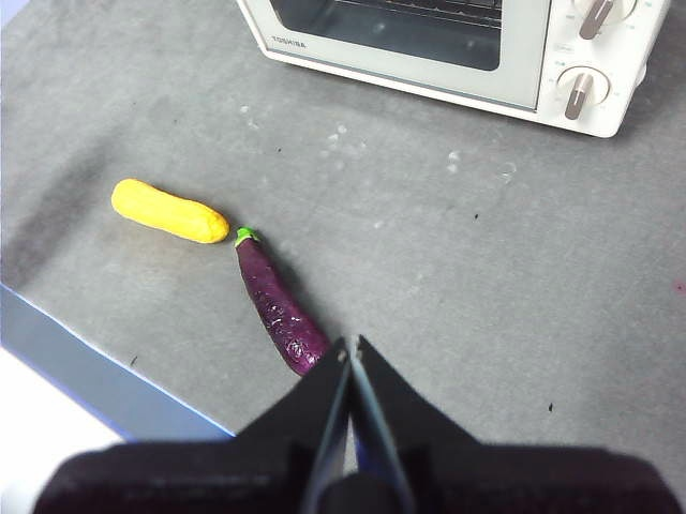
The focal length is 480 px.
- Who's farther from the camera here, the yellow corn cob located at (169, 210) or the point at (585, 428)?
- The yellow corn cob located at (169, 210).
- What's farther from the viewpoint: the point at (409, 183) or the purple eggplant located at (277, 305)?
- The point at (409, 183).
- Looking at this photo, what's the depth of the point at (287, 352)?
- Around 37.3 centimeters.
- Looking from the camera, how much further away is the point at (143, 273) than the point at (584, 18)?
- Around 16.2 centimeters.
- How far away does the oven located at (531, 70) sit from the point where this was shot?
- Around 37.5 centimeters.
